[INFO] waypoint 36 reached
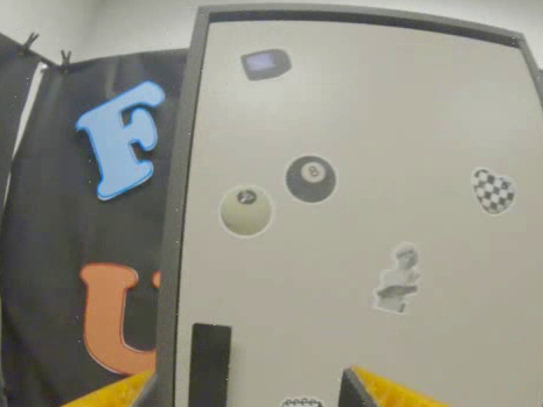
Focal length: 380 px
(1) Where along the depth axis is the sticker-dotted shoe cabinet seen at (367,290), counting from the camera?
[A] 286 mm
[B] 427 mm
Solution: [A] 286 mm
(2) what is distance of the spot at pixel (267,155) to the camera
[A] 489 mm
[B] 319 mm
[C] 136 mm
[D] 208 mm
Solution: [B] 319 mm
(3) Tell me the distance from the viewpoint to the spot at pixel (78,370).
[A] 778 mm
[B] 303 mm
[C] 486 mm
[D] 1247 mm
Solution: [A] 778 mm
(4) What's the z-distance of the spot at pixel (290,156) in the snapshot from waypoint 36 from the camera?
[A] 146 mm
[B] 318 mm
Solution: [B] 318 mm
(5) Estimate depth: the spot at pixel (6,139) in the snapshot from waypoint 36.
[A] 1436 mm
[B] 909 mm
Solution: [B] 909 mm
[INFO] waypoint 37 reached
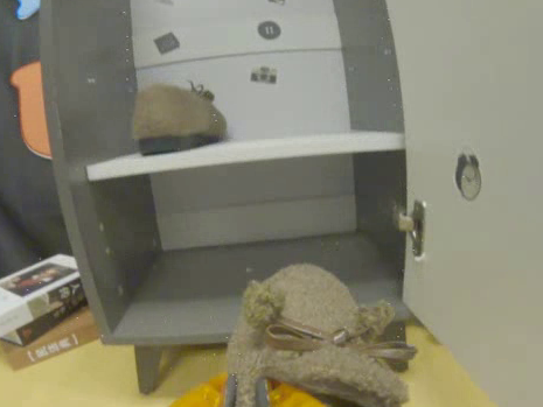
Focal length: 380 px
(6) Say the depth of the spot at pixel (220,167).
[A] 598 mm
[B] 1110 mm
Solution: [A] 598 mm
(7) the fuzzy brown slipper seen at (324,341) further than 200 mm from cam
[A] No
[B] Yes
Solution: [A] No
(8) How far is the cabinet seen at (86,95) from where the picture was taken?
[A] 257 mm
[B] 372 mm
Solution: [B] 372 mm
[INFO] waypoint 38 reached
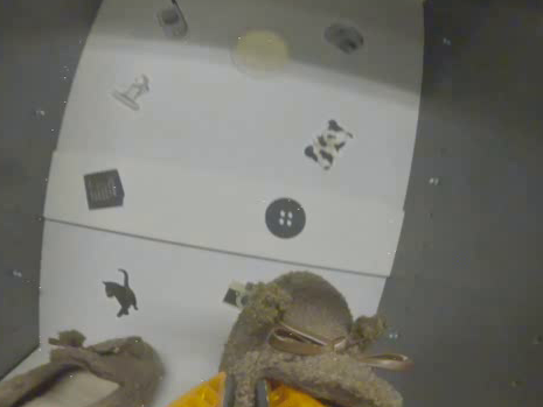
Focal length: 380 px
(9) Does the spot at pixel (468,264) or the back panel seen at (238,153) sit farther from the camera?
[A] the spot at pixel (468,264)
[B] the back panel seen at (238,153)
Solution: [B] the back panel seen at (238,153)
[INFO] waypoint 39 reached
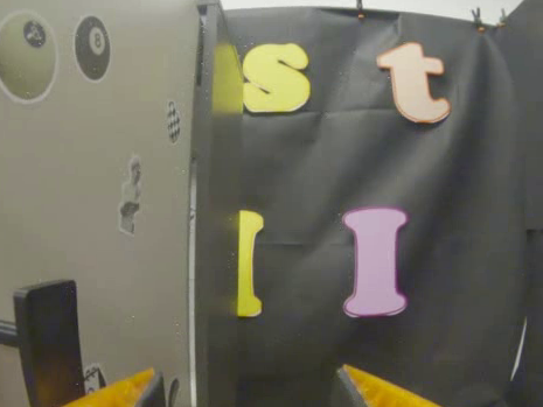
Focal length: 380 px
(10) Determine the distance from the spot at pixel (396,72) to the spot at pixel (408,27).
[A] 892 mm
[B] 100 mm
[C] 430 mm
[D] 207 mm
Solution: [D] 207 mm
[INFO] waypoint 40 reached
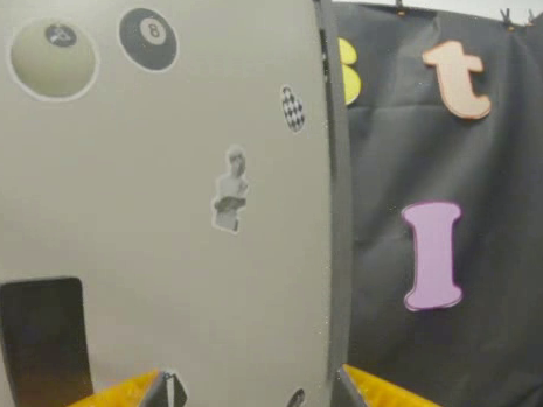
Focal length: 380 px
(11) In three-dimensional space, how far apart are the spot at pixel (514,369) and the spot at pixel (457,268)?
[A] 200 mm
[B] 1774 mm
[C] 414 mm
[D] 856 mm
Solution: [C] 414 mm
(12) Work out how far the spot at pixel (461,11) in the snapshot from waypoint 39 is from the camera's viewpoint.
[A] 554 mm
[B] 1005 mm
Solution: [B] 1005 mm
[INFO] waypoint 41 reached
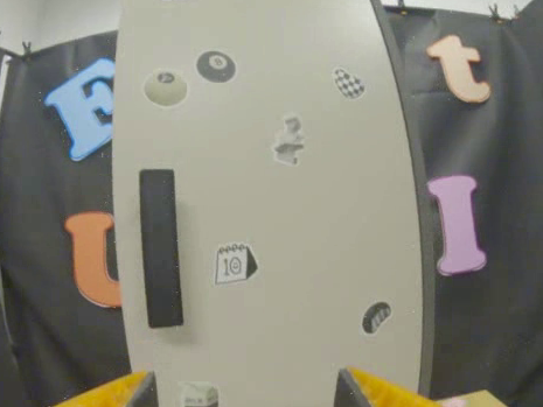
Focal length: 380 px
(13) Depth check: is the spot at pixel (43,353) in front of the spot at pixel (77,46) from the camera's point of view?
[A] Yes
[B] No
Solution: [A] Yes
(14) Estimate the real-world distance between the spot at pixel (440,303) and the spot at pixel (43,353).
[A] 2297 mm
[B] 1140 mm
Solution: [B] 1140 mm
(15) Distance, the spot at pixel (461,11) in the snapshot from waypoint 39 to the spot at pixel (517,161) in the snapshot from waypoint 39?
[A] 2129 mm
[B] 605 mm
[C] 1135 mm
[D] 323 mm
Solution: [B] 605 mm
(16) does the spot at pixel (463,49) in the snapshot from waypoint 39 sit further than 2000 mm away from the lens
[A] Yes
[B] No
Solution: [B] No
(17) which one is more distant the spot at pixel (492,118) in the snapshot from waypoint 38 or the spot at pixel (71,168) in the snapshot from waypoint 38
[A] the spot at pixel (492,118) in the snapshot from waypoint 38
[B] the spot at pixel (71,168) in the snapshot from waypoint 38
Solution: [B] the spot at pixel (71,168) in the snapshot from waypoint 38
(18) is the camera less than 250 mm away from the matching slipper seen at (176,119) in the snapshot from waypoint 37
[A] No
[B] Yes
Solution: [A] No
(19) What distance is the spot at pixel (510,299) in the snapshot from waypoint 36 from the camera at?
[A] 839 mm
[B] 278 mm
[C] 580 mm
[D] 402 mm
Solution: [B] 278 mm
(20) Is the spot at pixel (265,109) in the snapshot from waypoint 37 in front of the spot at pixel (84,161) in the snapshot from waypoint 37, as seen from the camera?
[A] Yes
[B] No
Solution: [B] No
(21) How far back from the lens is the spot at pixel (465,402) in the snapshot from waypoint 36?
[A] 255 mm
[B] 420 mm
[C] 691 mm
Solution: [A] 255 mm
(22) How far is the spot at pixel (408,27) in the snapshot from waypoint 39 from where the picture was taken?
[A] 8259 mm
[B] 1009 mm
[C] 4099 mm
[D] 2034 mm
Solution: [B] 1009 mm
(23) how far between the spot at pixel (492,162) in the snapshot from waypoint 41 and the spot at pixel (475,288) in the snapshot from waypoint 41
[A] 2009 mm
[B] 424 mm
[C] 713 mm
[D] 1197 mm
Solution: [B] 424 mm
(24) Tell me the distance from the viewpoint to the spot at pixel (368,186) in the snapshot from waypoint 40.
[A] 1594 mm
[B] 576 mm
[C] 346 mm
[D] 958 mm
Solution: [D] 958 mm
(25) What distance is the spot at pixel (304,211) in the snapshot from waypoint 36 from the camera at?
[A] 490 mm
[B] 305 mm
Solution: [B] 305 mm
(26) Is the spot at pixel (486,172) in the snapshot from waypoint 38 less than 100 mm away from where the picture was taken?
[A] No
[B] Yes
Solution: [A] No
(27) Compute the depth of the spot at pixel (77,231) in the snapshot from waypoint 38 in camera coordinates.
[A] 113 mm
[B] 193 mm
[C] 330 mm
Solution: [C] 330 mm
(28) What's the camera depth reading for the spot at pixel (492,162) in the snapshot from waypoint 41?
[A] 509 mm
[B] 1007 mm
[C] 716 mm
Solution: [B] 1007 mm
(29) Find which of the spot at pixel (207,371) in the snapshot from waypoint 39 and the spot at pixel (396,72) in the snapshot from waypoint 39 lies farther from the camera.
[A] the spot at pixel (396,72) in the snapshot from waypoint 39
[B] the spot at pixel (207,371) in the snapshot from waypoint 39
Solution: [A] the spot at pixel (396,72) in the snapshot from waypoint 39
